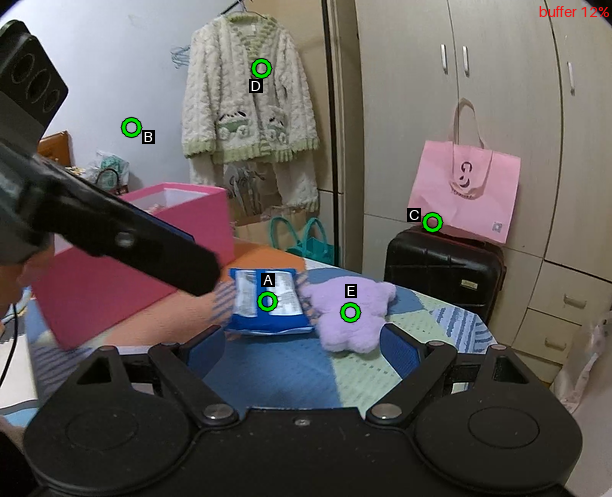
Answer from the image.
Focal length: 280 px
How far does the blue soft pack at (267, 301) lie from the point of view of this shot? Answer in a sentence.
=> The distance between the lens and the blue soft pack at (267, 301) is 289 millimeters.
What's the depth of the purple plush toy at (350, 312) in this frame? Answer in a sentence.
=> The image puts the purple plush toy at (350, 312) at a depth of 246 millimeters.
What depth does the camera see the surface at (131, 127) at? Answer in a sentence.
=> Measured from the camera, the surface at (131, 127) is 1188 millimeters away.
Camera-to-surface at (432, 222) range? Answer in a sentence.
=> Measured from the camera, the surface at (432, 222) is 760 millimeters away.
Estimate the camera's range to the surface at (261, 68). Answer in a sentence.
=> The z-distance from the camera to the surface at (261, 68) is 923 millimeters.
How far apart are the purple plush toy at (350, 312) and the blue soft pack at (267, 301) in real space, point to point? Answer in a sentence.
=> The straight-line distance between the purple plush toy at (350, 312) and the blue soft pack at (267, 301) is 89 millimeters.
